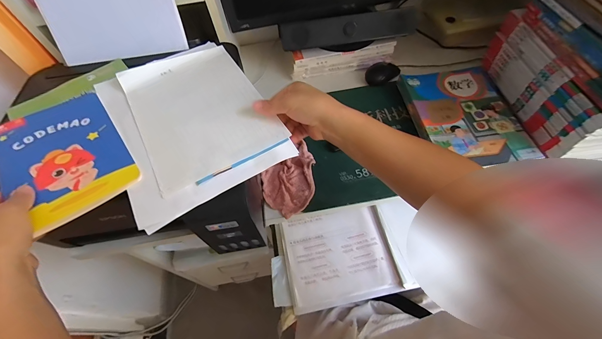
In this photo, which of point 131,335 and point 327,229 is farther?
point 131,335

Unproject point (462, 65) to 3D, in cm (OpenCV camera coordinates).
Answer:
(41.9, -27.0, 68.9)

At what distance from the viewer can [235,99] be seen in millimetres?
408

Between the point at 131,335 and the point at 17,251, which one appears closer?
the point at 17,251

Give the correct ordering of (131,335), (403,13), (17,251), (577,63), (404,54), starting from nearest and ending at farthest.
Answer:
1. (17,251)
2. (577,63)
3. (403,13)
4. (404,54)
5. (131,335)

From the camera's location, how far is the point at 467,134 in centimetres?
52.3

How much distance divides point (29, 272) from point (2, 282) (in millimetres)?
24

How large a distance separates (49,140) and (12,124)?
0.238ft

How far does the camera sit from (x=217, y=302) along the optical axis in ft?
3.53

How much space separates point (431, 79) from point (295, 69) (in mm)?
320

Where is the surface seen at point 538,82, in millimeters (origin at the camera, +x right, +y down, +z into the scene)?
(452, -167, 506)

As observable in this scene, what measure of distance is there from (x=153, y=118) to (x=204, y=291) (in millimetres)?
944

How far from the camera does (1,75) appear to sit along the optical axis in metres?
0.59

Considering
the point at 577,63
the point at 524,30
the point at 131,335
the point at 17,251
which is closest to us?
the point at 17,251

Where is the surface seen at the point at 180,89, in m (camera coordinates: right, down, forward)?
(-0.194, -0.128, 0.427)

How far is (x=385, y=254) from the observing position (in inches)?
22.20

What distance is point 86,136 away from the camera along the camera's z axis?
0.37 m

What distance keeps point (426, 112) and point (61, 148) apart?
0.62 meters

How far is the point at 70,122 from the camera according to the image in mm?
386

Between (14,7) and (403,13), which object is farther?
(403,13)

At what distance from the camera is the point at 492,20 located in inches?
24.06

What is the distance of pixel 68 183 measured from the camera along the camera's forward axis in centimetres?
32.5

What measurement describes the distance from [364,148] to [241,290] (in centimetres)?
96.6
